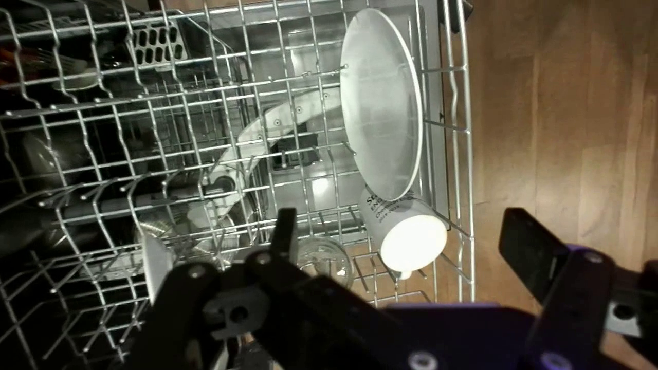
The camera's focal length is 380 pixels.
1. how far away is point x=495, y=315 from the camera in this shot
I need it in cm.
The depth is 9.4 cm.
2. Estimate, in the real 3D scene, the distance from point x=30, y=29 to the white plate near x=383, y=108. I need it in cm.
41.8 cm
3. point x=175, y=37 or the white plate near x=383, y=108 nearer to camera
That would be the white plate near x=383, y=108.
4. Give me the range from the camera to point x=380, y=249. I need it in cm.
42.6 cm or so.
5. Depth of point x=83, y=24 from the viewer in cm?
Close to 43.7 cm.
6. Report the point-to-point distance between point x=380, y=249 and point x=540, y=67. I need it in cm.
Best guess: 95.6 cm.
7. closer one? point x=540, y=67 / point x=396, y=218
Point x=396, y=218 is closer to the camera.
